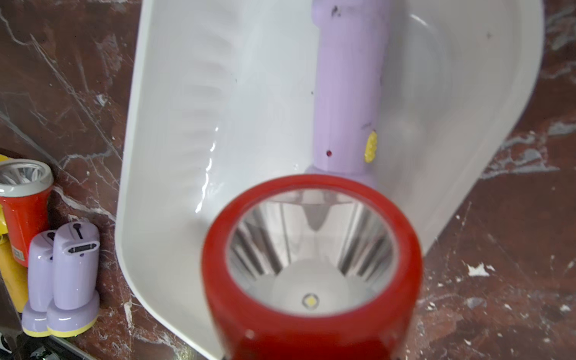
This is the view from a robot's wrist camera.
**which is nearer, pixel column 327, row 112 or the white-headed red flashlight located at column 23, row 196**
Pixel column 327, row 112

**Are the camera and pixel column 108, row 2 less than 500 millimetres apart? (Y/N)**
Y

**What depth does the camera see pixel column 475, row 204 at? Roughly is fine. Say it as you would aloud.**
One hundred fifty-three millimetres

**Estimate the distance between the camera and pixel column 163, row 174. Roughly is fine. Say it as you would aloud.**
One hundred eighty-eight millimetres

**Tell me the distance from the viewpoint to pixel column 427, row 324. Roughly is fine. Say it as you would aloud.**
One hundred eighty-four millimetres

**What's the z-distance of pixel column 274, row 157 from the camera? Roughly is fine. Say it as you would aloud.**
One hundred ninety-four millimetres

**Are the camera and pixel column 39, row 227 less than 600 millimetres apart? (Y/N)**
Y

